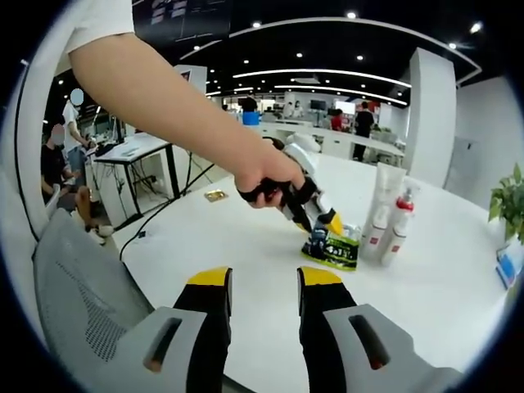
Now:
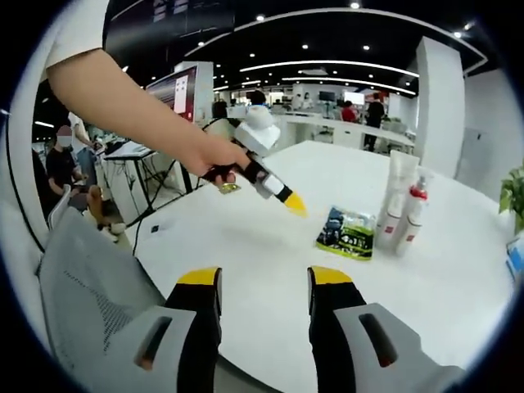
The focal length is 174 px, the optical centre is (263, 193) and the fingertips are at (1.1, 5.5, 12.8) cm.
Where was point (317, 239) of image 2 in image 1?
[302, 249]
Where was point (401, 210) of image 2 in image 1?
[386, 222]
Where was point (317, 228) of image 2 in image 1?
[302, 238]
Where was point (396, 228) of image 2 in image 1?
[381, 239]
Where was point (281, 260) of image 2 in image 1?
[266, 269]
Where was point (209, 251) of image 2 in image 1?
[197, 258]
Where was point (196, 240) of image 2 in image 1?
[184, 246]
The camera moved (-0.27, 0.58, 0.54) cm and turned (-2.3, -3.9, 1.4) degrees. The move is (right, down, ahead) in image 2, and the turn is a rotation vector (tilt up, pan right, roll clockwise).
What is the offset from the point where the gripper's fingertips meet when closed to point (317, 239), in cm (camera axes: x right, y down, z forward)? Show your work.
Same point in image 1: (302, 249)
Lens distortion: small
Corrected for the turn = (302, 249) rotated by (2.3, 3.9, -1.4) degrees = (315, 241)
Disparity in x = 315 - 317 = -2 px, too small to triangulate
Depth: about 32.5 cm
Right of the camera: about 10.7 cm
Down from the camera: about 9.2 cm
Offset = (right, down, depth) - fingertips = (10.7, 9.2, 32.5) - (1.1, 5.5, 12.8) = (9.6, 3.7, 19.7) cm
If I closed now, would that point be between the fingertips? no
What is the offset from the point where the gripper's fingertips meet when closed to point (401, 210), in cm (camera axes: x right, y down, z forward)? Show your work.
Same point in image 1: (386, 222)
Lens distortion: too large to triangulate
Depth: about 23.3 cm
Right of the camera: about 24.3 cm
Down from the camera: about 3.1 cm
Offset = (right, down, depth) - fingertips = (24.3, 3.1, 23.3) - (1.1, 5.5, 12.8) = (23.2, -2.4, 10.5) cm
If I closed now, would that point be between the fingertips? no
